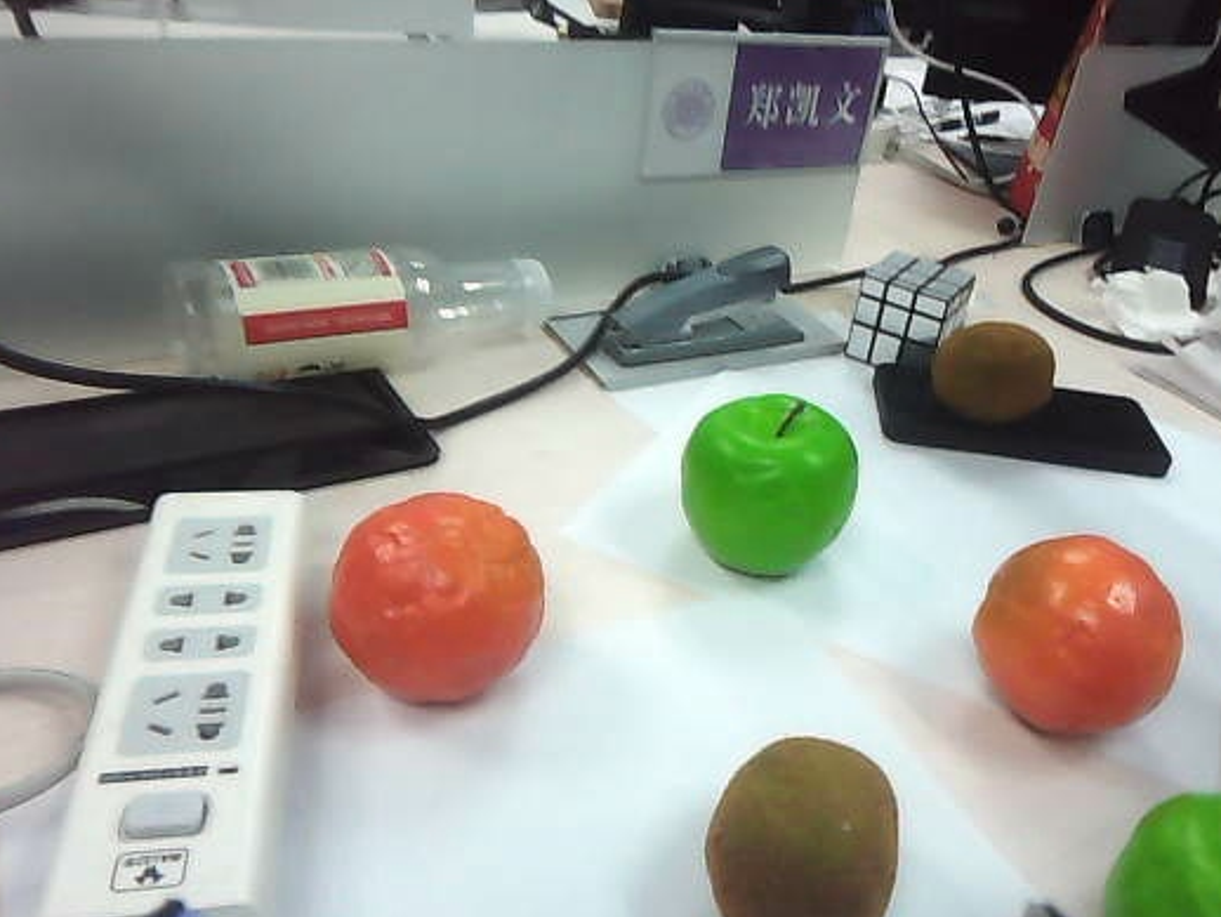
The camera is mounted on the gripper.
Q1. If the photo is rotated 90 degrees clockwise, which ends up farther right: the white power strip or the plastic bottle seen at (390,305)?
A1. the plastic bottle

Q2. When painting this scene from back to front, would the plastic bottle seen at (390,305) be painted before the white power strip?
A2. yes

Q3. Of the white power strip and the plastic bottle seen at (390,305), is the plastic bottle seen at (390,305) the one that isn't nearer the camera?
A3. yes

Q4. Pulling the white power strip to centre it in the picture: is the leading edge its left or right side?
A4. right

